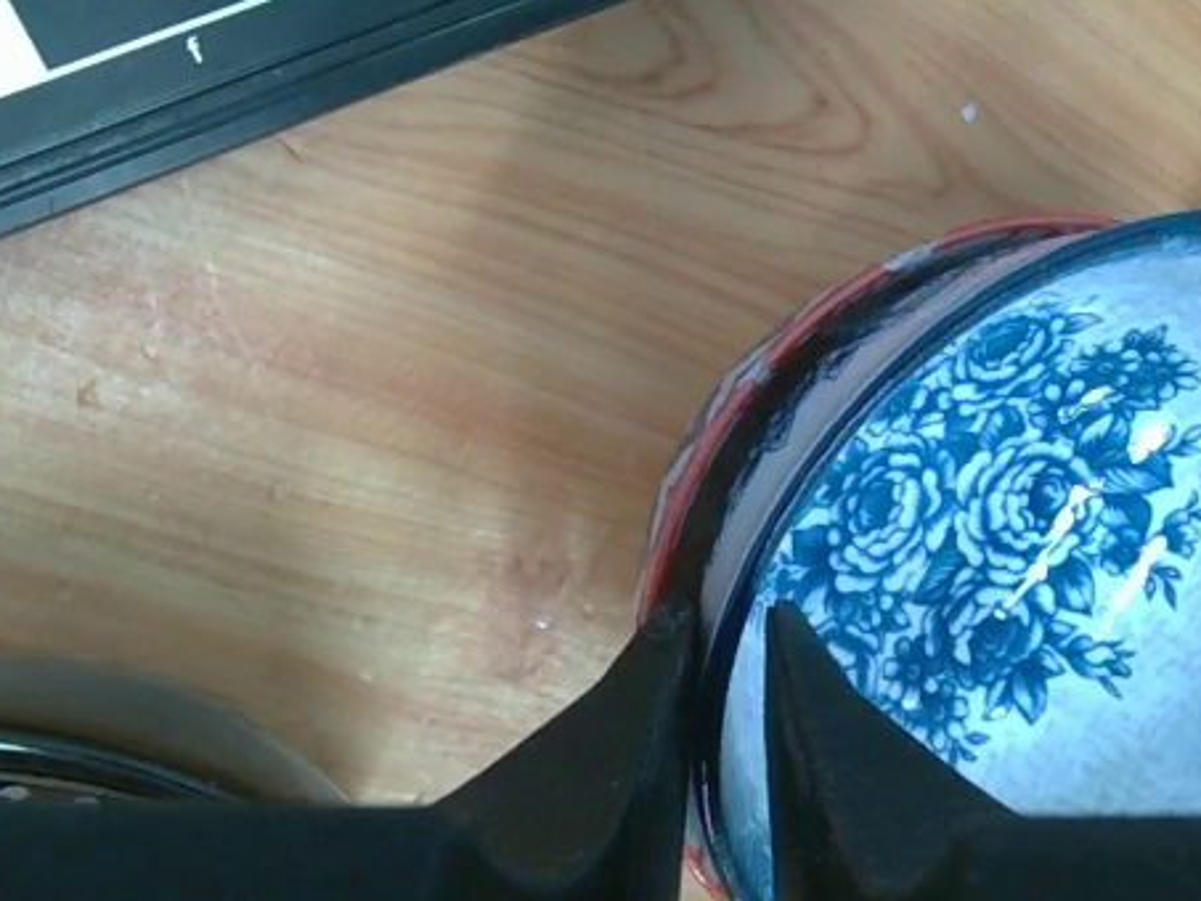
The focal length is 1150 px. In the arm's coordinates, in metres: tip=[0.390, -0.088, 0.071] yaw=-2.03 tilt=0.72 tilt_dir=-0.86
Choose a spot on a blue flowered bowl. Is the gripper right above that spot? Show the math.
Blue flowered bowl: pixel (1104, 504)
Going straight down, the gripper lands at: (620, 509)
Error right in the picture ≈ 0.062 m
Error up in the picture ≈ 0.010 m
Picture right, in the arm's axes = (cos(yaw), sin(yaw)) = (cos(-2.03), sin(-2.03)) = (-0.443, -0.896)
Picture up, in the arm's axes = (-sin(yaw), cos(yaw)) = (0.896, -0.443)
Move = error right * picture right + error up * picture up = 0.062 * (-0.443, -0.896) + 0.010 * (0.896, -0.443) = (-0.019, -0.060) m
Goal = tip + move = (0.390, -0.088) + (-0.019, -0.060) = (0.371, -0.148) m
Length of the move = sqrt((-0.019)^2 + (-0.060)^2) = 0.063 m
Lined up (within 0.02 m)? 0.063 >= 0.02, so no
